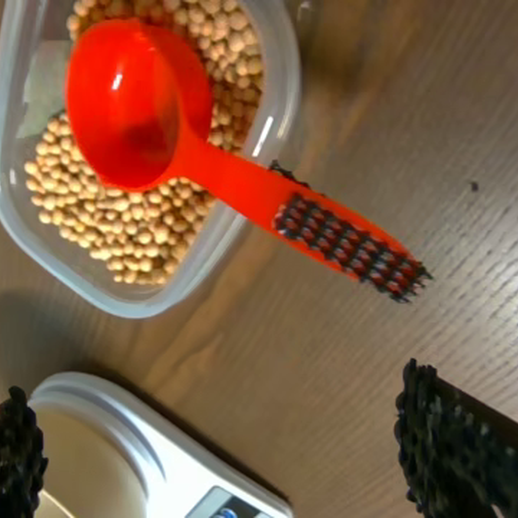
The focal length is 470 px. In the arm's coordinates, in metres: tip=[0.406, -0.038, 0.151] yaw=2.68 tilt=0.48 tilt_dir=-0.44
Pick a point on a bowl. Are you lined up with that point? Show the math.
Bowl: pixel (33, 42)
Where the gripper would land: (361, 203)
Gap right in the picture ≈ -0.128 m
Gap up in the picture ≈ 0.070 m
Picture right, in the arm's axes = (cos(yaw), sin(yaw)) = (cos(2.68), sin(2.68)) = (-0.895, 0.445)
Picture up, in the arm's axes = (-sin(yaw), cos(yaw)) = (-0.445, -0.895)
Move = gap right × picture right + gap up × picture up = -0.128 × (-0.895, 0.445) + 0.070 × (-0.445, -0.895) = (0.083, -0.120) m
Target = tip + move = (0.406, -0.038) + (0.083, -0.120) = (0.489, -0.158) m
Distance to move = √(0.083² + (-0.120)²) = 0.146 m
Lined up (within 0.02 m)? 0.146 ≥ 0.02, so no
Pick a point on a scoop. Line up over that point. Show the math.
Scoop: pixel (137, 91)
Where the gripper would land: (361, 203)
Gap right in the picture ≈ -0.087 m
Gap up in the picture ≈ 0.052 m
Picture right, in the arm's axes = (cos(yaw), sin(yaw)) = (cos(2.68), sin(2.68)) = (-0.895, 0.445)
Picture up, in the arm's axes = (-sin(yaw), cos(yaw)) = (-0.445, -0.895)
Move = gap right × picture right + gap up × picture up = -0.087 × (-0.895, 0.445) + 0.052 × (-0.445, -0.895) = (0.055, -0.085) m
Target = tip + move = (0.406, -0.038) + (0.055, -0.085) = (0.461, -0.123) m
Distance to move = √(0.055² + (-0.085)²) = 0.101 m
Lined up before moving (within 0.02 m)? 0.101 ≥ 0.02, so no
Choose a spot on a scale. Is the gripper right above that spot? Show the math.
Scale: pixel (197, 488)
Where the gripper would land: (361, 203)
Gap right in the picture ≈ -0.082 m
Gap up in the picture ≈ -0.233 m
Picture right, in the arm's axes = (cos(yaw), sin(yaw)) = (cos(2.68), sin(2.68)) = (-0.895, 0.445)
Picture up, in the arm's axes = (-sin(yaw), cos(yaw)) = (-0.445, -0.895)
Move = gap right × picture right + gap up × picture up = -0.082 × (-0.895, 0.445) + (-0.233) × (-0.445, -0.895) = (0.177, 0.172) m
Target = tip + move = (0.406, -0.038) + (0.177, 0.172) = (0.583, 0.134) m
Distance to move = √(0.177² + 0.172²) = 0.247 m
Lined up (within 0.02 m)? 0.247 ≥ 0.02, so no
